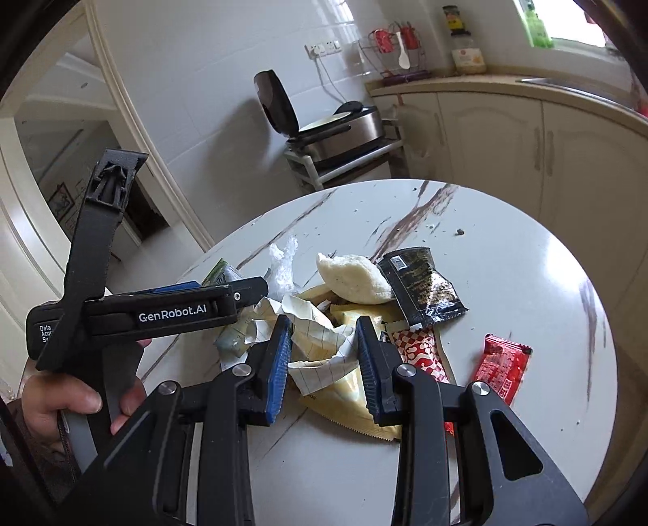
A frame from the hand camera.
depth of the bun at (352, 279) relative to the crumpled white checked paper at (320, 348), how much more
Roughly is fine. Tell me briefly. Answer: By about 56 mm.
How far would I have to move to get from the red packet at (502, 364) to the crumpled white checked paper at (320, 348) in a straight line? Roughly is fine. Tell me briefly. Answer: Roughly 113 mm.
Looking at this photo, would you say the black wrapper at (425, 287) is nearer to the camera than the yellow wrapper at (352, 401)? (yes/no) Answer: No
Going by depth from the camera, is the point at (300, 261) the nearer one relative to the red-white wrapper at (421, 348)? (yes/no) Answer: No
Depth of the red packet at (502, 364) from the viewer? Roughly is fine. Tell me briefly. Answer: Somewhere near 113 mm.
